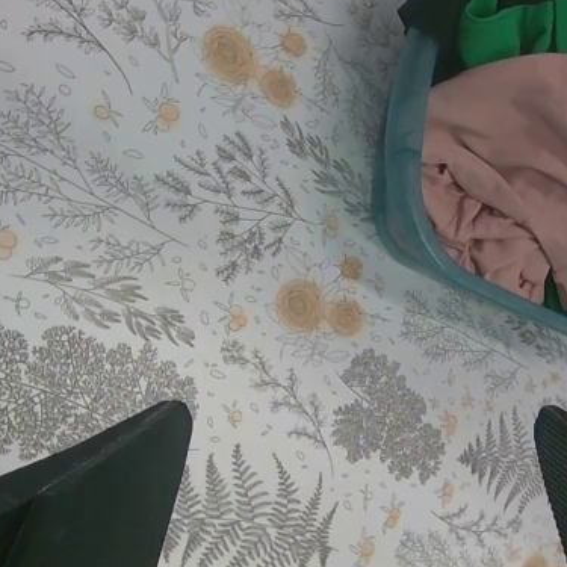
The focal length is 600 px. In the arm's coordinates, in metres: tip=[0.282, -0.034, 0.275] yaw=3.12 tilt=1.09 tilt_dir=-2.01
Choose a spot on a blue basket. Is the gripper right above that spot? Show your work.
Blue basket: pixel (407, 232)
Going straight down, the gripper lands at: (99, 396)
Gap right in the picture ≈ 0.174 m
Gap up in the picture ≈ 0.110 m
Picture right, in the arm's axes = (cos(yaw), sin(yaw)) = (cos(3.12), sin(3.12)) = (-1.000, 0.022)
Picture up, in the arm's axes = (-sin(yaw), cos(yaw)) = (-0.022, -1.000)
Move = gap right · picture right + gap up · picture up = 0.174 · (-1.000, 0.022) + 0.110 · (-0.022, -1.000) = (-0.176, -0.106) m
Target = tip + move = (0.282, -0.034) + (-0.176, -0.106) = (0.106, -0.140) m
Length of the move = √((-0.176)² + (-0.106)²) = 0.205 m
Lined up (within 0.02 m)? 0.205 ≥ 0.02, so no
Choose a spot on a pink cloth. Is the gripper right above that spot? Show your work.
Pink cloth: pixel (558, 168)
Going straight down, the gripper lands at: (99, 396)
Gap right in the picture ≈ 0.301 m
Gap up in the picture ≈ 0.175 m
Picture right, in the arm's axes = (cos(yaw), sin(yaw)) = (cos(3.12), sin(3.12)) = (-1.000, 0.022)
Picture up, in the arm's axes = (-sin(yaw), cos(yaw)) = (-0.022, -1.000)
Move = gap right · picture right + gap up · picture up = 0.301 · (-1.000, 0.022) + 0.175 · (-0.022, -1.000) = (-0.305, -0.168) m
Target = tip + move = (0.282, -0.034) + (-0.305, -0.168) = (-0.023, -0.202) m
Length of the move = √((-0.305)² + (-0.168)²) = 0.348 m
Lined up (within 0.02 m)? 0.348 ≥ 0.02, so no
